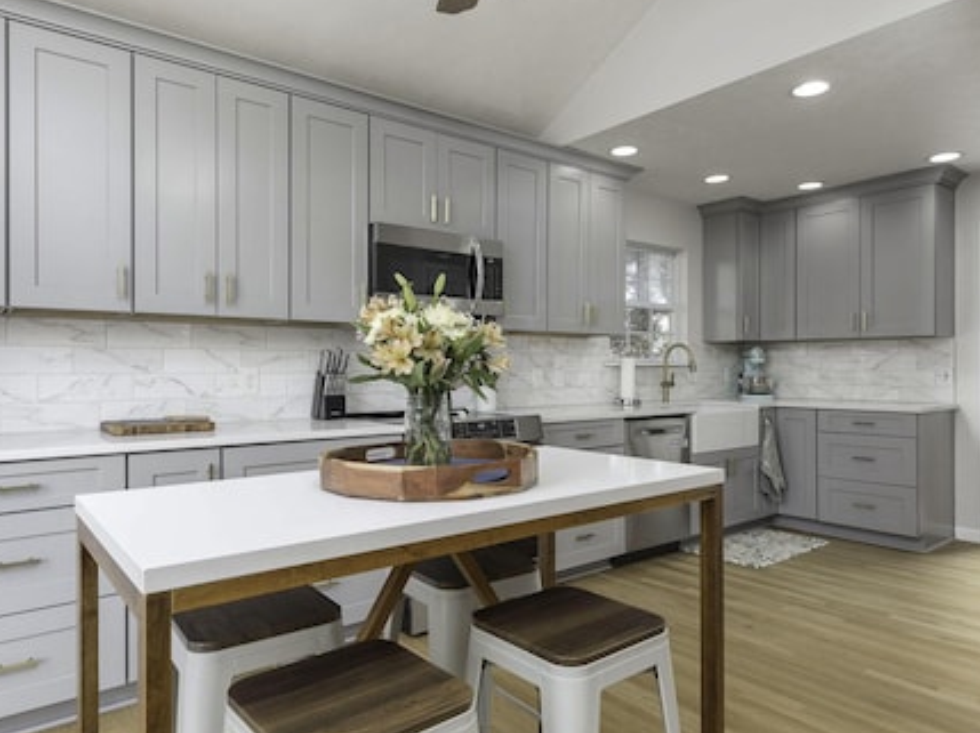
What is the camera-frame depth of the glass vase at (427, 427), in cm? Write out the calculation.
Opposite edges: (429, 390), (426, 465)
True size across the line of sight ≈ 15.4 cm
Size in the image = √((429 - 426)² + (465 - 390)²) = 75 px
Focal length ≈ 690 px
Depth = focal length · true size / size in the image = 690 · 15.4 / 75 = 141.7 cm
